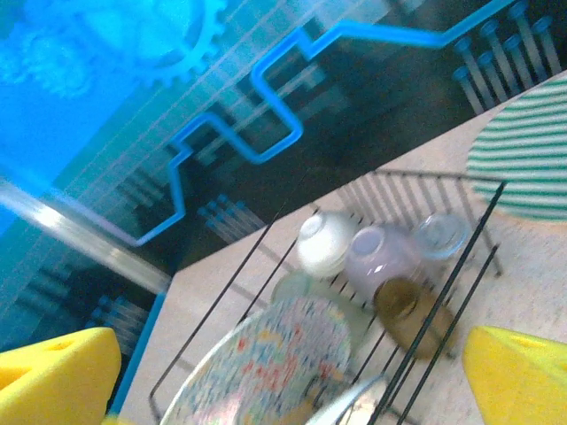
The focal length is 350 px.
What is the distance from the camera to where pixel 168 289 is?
104.3 centimetres

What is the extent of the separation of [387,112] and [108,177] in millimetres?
621

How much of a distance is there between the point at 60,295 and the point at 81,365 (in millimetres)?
934

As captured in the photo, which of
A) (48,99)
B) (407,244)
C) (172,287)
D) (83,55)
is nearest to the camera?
(407,244)

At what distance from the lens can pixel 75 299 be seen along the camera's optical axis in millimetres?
867

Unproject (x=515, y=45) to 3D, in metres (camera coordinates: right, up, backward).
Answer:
(0.335, 0.248, -0.499)

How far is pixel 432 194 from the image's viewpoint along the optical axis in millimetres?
542

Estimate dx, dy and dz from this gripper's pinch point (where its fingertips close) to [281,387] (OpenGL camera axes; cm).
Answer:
(-0.5, -13.7, -25.3)

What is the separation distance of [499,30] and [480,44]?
0.027 m

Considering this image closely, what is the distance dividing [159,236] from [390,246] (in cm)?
67.9

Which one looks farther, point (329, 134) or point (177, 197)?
point (177, 197)

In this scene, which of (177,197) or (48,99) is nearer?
(48,99)

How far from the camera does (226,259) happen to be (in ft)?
2.849

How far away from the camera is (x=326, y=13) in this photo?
503 millimetres

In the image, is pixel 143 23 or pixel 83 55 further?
pixel 83 55

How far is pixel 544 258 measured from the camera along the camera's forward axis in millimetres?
376

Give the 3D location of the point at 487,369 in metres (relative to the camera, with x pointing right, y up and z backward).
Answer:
(0.049, -0.037, -0.083)

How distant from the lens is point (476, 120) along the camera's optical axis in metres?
0.574

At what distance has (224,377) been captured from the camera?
28.7 centimetres

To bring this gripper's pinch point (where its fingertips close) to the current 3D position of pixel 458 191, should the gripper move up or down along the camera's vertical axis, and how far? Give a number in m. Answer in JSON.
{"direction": "up", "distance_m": 0.071}

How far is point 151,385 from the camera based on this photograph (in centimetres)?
75.1

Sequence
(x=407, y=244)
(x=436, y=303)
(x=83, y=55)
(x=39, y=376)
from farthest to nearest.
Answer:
(x=83, y=55) → (x=407, y=244) → (x=436, y=303) → (x=39, y=376)

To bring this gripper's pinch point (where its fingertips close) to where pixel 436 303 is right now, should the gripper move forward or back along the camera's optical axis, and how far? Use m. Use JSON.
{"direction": "forward", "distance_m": 0.208}

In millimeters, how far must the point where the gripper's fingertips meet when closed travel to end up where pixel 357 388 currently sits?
222

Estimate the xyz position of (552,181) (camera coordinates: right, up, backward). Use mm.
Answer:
(320, 41, -410)

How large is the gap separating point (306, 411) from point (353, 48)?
0.505m

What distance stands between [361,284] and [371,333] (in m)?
0.075
